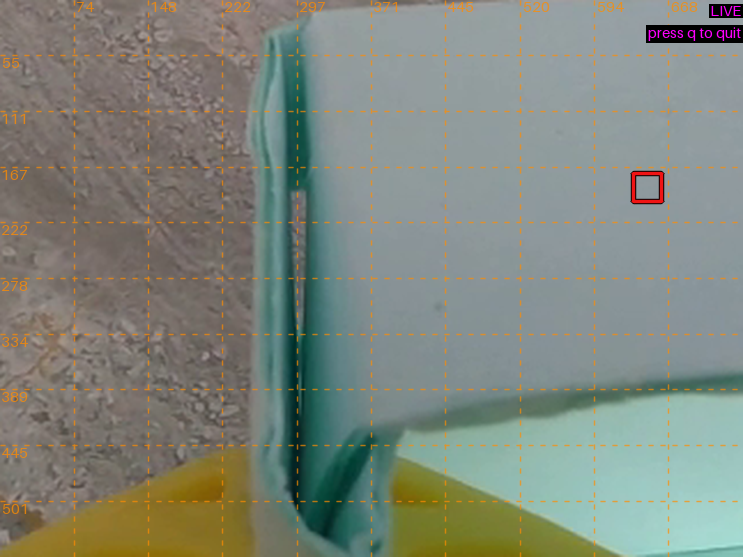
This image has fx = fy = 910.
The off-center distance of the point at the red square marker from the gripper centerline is 1.0 in to the right.
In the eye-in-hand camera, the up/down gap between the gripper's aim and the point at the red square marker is 1.6 in up.
